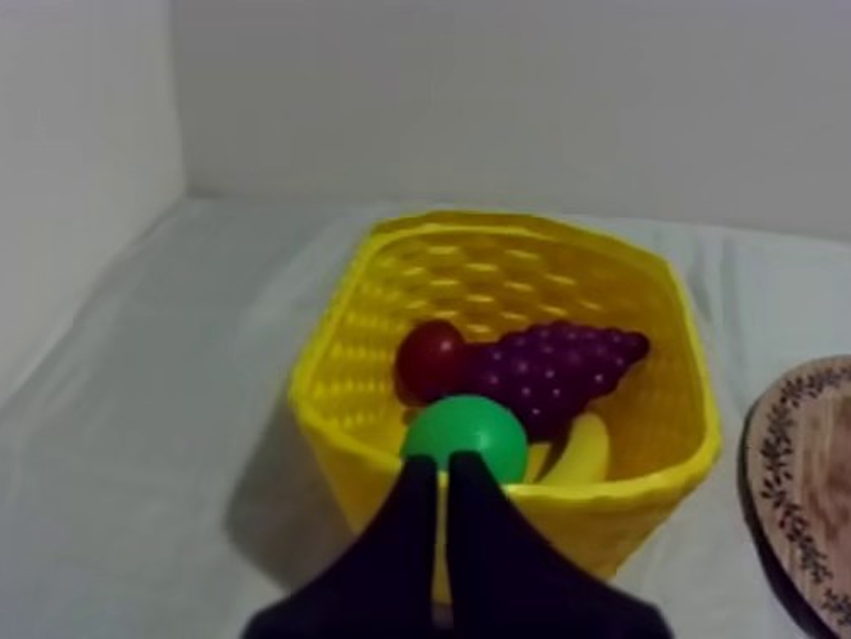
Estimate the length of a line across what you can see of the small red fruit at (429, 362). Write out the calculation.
Actual size ≈ 4.3 cm
Opposite edges: (394, 362), (462, 362)
Apparent size = 462 - 394 = 68 px
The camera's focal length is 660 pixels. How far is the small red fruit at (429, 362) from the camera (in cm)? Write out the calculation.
Distance from the camera = focal length × actual size / apparent size = 660 × 4.3 / 68 = 41.7 cm
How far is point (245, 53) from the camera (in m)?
0.60
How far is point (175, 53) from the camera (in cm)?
60.7
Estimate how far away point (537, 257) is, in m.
0.41
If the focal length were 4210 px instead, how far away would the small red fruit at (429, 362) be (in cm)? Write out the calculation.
Distance from the camera = focal length × actual size / apparent size = 4210 × 4.3 / 68 = 266.2 cm
